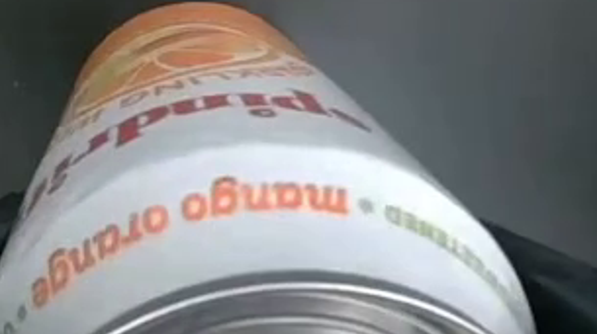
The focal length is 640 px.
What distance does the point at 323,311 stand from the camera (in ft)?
0.203

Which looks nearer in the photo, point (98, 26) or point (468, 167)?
point (98, 26)

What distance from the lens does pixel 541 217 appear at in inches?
8.08

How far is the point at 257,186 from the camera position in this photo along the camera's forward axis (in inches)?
2.52

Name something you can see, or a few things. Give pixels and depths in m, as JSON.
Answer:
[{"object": "mango orange Spindrift can", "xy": [276, 268], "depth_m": 0.059}]

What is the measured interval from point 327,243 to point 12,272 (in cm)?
3.4

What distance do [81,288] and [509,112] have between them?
154 mm

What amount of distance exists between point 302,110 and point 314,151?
0.040 feet

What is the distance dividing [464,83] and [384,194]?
0.124 m

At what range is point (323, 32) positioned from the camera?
0.170m

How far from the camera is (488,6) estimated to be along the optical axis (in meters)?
0.177

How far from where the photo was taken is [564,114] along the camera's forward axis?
0.194 meters

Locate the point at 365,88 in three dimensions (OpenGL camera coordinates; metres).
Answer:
(0.017, 0.022, -0.179)

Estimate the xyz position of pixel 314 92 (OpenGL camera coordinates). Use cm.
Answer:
(0.2, 1.0, -9.0)

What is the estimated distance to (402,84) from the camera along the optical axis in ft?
0.591

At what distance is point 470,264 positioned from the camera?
7.0cm

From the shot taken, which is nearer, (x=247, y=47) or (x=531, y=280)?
(x=531, y=280)

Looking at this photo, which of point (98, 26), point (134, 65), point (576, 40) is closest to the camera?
point (134, 65)
